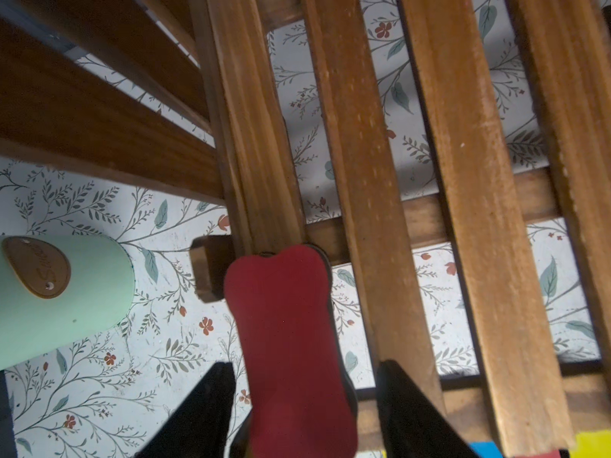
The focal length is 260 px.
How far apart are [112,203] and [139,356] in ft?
0.550

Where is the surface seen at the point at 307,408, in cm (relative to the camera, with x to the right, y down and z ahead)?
(0.0, 5.5, 8.3)

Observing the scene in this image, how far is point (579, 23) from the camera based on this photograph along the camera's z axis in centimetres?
9.1

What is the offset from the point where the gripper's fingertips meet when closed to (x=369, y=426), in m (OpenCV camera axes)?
(0.028, 0.027, 0.013)

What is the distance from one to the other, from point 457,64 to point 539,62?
2.8 centimetres

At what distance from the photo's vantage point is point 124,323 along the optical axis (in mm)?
290

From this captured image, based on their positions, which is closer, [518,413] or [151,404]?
[518,413]

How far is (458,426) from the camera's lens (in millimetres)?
102

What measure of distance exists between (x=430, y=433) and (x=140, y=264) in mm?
314

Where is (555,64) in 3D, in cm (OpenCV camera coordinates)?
(8.9, -5.5, 9.3)

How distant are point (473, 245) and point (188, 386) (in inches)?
11.92

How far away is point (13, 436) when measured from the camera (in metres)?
0.315

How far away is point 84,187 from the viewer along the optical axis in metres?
0.304

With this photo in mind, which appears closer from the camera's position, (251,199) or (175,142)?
(175,142)

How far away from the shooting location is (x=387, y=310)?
0.100 metres

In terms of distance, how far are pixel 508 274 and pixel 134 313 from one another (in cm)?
34.0

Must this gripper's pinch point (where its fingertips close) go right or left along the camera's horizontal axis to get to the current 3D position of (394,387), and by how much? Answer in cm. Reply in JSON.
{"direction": "right", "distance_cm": 2.9}

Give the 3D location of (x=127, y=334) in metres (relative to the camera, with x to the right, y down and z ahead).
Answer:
(-0.203, 0.113, 0.289)

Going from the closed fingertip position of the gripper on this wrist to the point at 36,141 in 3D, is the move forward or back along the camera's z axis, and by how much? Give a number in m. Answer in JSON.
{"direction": "back", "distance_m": 0.048}

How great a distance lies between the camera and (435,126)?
9.9cm

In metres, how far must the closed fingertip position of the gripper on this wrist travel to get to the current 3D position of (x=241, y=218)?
0.063

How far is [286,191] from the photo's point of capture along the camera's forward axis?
108 millimetres

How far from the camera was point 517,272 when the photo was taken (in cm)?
9.3

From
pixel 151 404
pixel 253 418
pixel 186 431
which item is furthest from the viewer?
pixel 151 404

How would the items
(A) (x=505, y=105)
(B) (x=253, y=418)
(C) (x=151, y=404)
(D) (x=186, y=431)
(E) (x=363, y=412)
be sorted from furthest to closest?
(C) (x=151, y=404) → (A) (x=505, y=105) → (E) (x=363, y=412) → (B) (x=253, y=418) → (D) (x=186, y=431)

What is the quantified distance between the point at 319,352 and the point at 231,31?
0.129 metres
